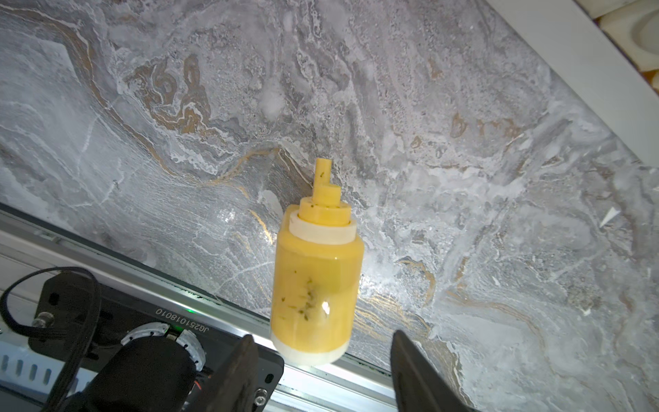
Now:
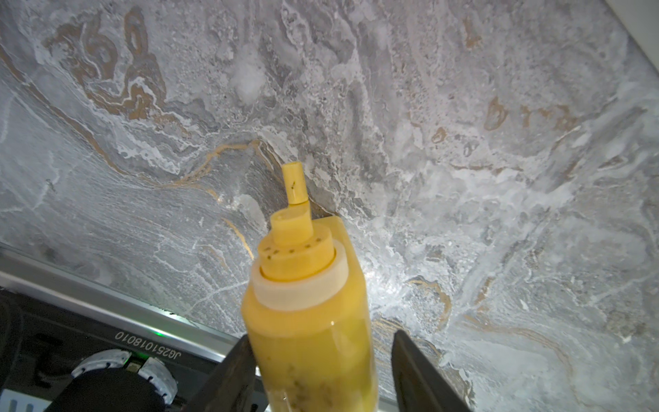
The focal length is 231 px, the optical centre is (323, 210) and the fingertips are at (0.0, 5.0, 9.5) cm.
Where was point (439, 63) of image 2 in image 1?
[412, 89]
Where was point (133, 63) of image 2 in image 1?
[188, 92]
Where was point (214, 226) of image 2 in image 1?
[242, 216]
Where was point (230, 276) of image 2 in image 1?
[252, 258]
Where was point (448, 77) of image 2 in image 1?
[420, 99]
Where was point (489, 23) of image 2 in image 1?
[447, 60]
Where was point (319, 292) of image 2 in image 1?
[338, 238]
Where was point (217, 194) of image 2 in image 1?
[245, 190]
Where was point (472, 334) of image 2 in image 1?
[455, 308]
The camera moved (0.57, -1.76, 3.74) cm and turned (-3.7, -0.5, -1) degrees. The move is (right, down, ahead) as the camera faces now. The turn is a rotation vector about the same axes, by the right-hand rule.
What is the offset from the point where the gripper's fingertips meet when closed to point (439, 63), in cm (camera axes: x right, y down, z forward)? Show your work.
Match in image 1: (412, 89)
Lens distortion: small
Corrected for the turn = (412, 89) rotated by (3.7, 0.5, 1) degrees = (420, 71)
Parallax in x = 420 - 439 = -19 px
Pixels from centre = 420 - 323 = 97 px
Depth = (focal length * move right - pixels from centre * move ahead) / parallax = (231 * 0.57 - 97 * 3.74) / (-19) = (131.67 - 362.78) / (-19) = -231.11 / (-19) = 12.2 cm
Right of the camera: about 6.1 cm
Down from the camera: about -7.3 cm
From the fingertips = (right, down, depth) - fingertips = (6.1, -7.3, 12.2) - (0.0, 5.0, 9.5) = (6.1, -12.3, 2.7) cm
Between the fingers? no
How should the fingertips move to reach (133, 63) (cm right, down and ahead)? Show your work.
Match in image 1: (188, 92)
Lens distortion: small
Corrected for the turn = (188, 92) rotated by (3.7, 0.5, 1) degrees = (188, 71)
Parallax in x = 188 - 133 = 55 px
Pixels from centre = 188 - 323 = -135 px
Depth = (focal length * move right - pixels from centre * move ahead) / parallax = (231 * 0.57 - (-135) * 3.74) / 55 = (131.67 - (-504.9)) / 55 = 636.57 / 55 = 11.6 cm
Right of the camera: about -9.6 cm
Down from the camera: about -7.0 cm
From the fingertips = (right, down, depth) - fingertips = (-9.6, -7.0, 11.6) - (0.0, 5.0, 9.5) = (-9.6, -12.0, 2.1) cm
Between the fingers? no
